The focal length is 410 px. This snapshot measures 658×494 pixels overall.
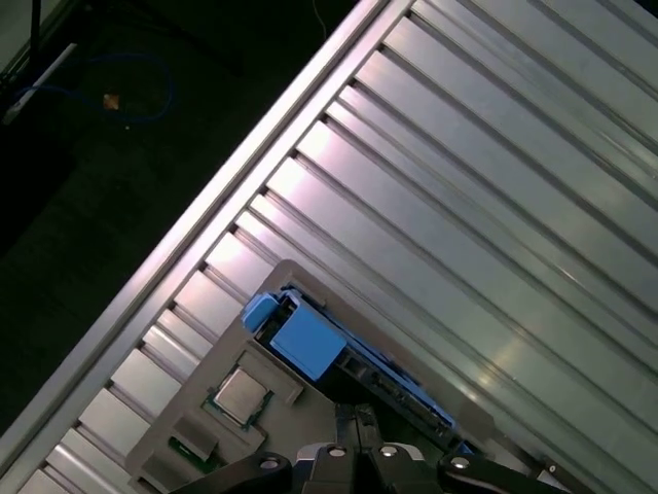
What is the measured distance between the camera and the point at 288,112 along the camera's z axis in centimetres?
33.8

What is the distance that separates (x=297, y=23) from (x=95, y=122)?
653 mm

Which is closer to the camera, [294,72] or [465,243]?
[465,243]

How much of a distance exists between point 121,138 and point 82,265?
37.6cm

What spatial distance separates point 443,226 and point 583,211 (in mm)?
121

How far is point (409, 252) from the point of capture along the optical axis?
335mm

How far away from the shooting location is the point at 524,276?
33.6 cm

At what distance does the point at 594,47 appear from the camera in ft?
1.138

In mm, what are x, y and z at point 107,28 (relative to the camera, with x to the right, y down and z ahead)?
(-643, -646, 1164)

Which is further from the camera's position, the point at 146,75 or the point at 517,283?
the point at 146,75

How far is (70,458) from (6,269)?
3.536 ft

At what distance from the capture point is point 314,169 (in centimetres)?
34.0

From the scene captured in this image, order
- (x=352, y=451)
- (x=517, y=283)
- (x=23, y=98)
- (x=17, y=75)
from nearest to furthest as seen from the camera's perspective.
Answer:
(x=352, y=451) → (x=517, y=283) → (x=23, y=98) → (x=17, y=75)

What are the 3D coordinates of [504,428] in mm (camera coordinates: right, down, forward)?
(143, 144, 329)

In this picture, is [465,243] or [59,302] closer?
[465,243]

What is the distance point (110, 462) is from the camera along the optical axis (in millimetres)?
318

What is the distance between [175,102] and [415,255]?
1.069m

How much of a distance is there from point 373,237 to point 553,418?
210 mm

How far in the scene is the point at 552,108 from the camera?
34.4cm

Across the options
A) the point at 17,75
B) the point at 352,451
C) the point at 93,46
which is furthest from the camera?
the point at 93,46

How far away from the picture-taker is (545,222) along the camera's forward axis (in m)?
0.339

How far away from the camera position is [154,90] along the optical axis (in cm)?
116.7

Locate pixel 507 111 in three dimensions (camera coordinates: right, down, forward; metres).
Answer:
(0.152, -0.119, 0.344)
